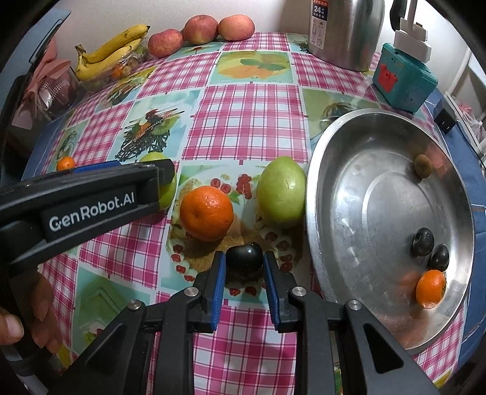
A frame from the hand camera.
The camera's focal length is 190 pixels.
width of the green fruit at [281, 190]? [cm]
3.2 centimeters
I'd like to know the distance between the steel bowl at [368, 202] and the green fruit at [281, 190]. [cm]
9.3 centimeters
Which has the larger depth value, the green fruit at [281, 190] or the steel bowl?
the steel bowl
